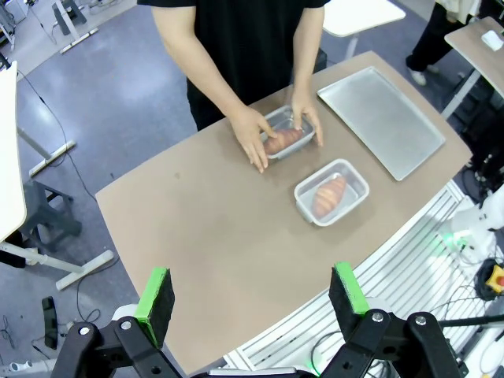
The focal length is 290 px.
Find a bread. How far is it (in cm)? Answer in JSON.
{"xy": [329, 193], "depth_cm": 75.3}
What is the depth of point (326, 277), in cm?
70.7
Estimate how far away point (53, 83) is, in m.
2.224
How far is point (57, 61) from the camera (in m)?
2.366
